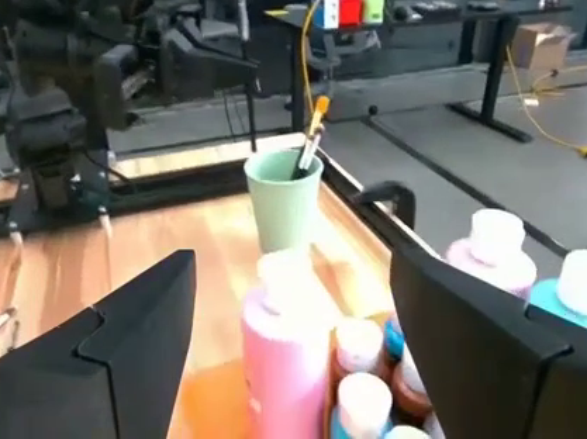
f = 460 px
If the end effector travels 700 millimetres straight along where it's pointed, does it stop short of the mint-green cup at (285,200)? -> No
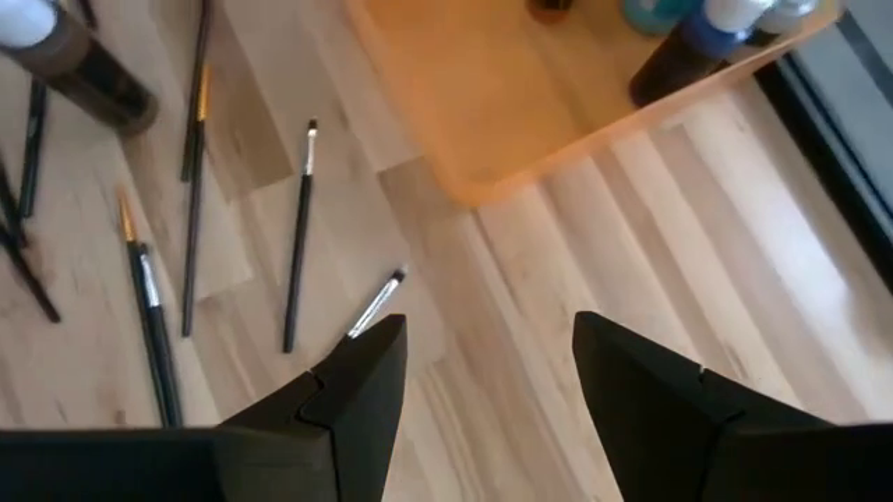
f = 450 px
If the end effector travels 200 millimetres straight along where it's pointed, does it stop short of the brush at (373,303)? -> No
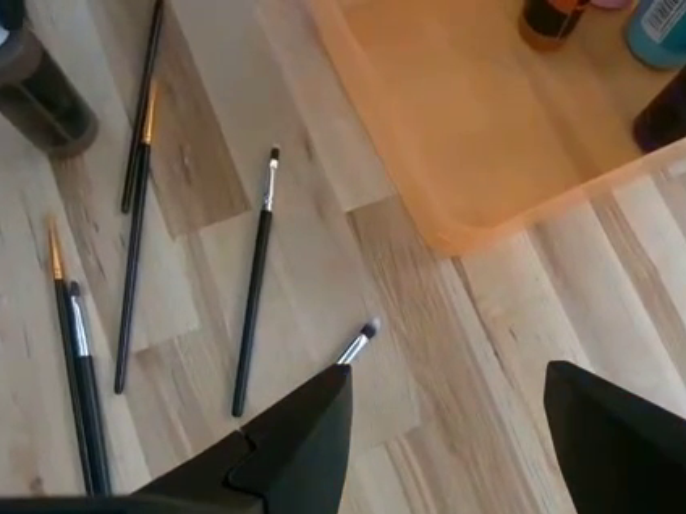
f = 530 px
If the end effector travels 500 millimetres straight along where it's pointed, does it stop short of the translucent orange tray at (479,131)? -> No
